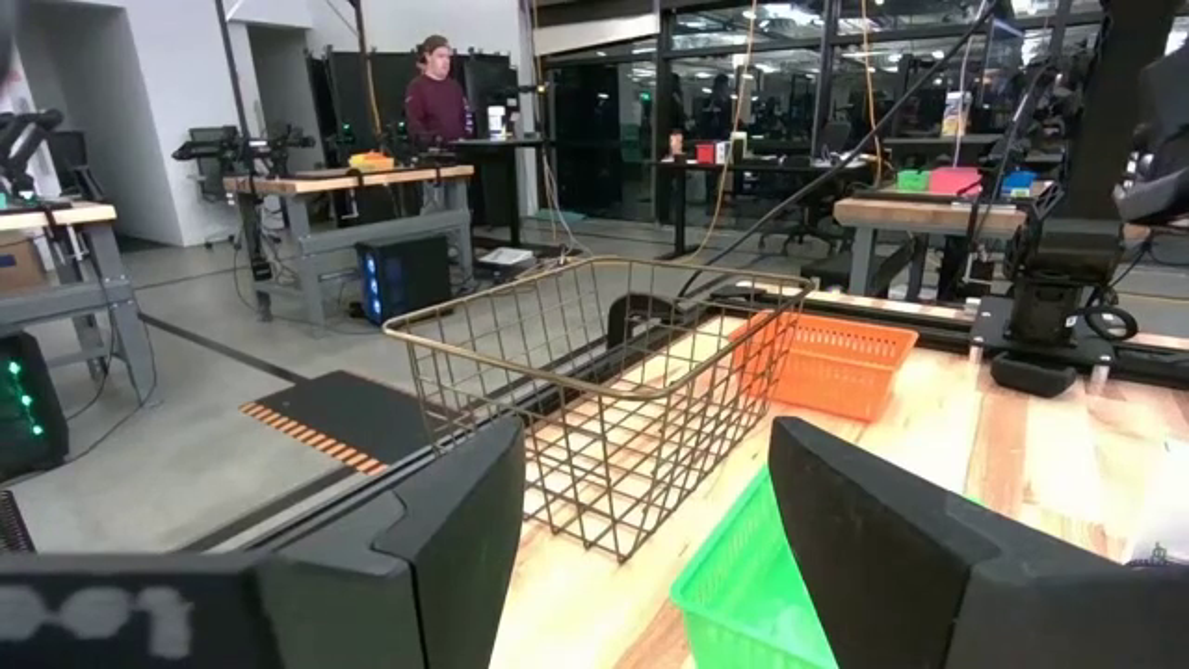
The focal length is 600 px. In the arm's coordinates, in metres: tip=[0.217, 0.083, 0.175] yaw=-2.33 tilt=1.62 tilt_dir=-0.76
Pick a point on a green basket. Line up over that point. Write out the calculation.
Green basket: pixel (740, 595)
Going straight down, the gripper lands: below the picture
Error right in the picture ≈ 0.063 m
Error up in the picture ≈ 0.163 m
Picture right, in the arm's axes = (cos(yaw), sin(yaw)) = (cos(-2.33), sin(-2.33)) = (-0.688, -0.725)
Picture up, in the arm's axes = (-sin(yaw), cos(yaw)) = (0.725, -0.688)
Move = error right * picture right + error up * picture up = 0.063 * (-0.688, -0.725) + 0.163 * (0.725, -0.688) = (0.075, -0.158) m
New position = tip + move = (0.217, 0.083) + (0.075, -0.158) = (0.292, -0.075) m
Distance to move = sqrt(0.075^2 + (-0.158)^2) = 0.175 m
Lined up before moving (within 0.02 m)? 0.175 >= 0.02, so no
